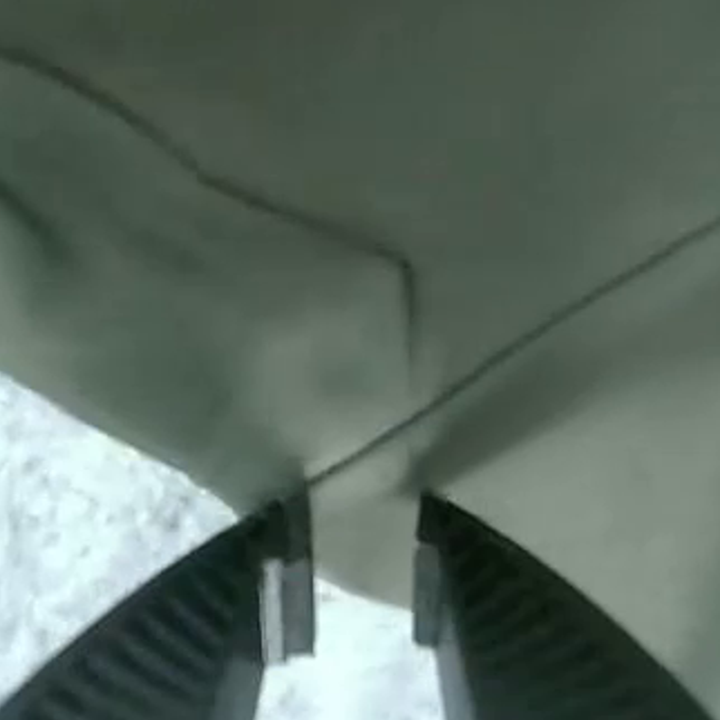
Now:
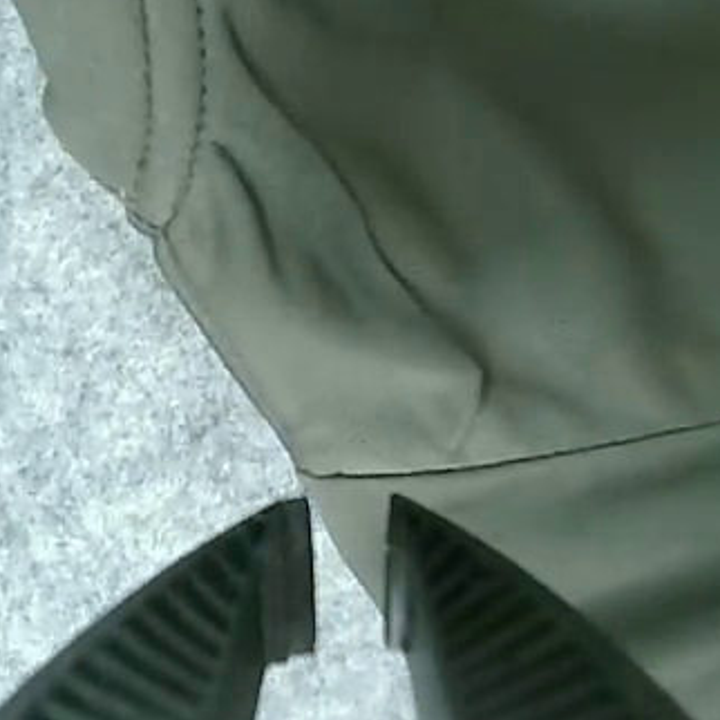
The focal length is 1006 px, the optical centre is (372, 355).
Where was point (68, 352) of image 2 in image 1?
out of view
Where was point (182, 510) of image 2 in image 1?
hidden
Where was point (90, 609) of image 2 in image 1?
out of view
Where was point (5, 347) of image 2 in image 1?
out of view
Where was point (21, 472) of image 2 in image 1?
out of view
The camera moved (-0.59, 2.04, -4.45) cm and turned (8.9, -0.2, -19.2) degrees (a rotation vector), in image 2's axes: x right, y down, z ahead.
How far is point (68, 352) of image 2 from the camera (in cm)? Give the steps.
Same point in image 1: out of view, so can't triangulate
Depth ≈ 18.0 cm
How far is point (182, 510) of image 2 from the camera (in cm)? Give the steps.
Same point in image 1: hidden, so can't triangulate
Depth ≈ 18.6 cm
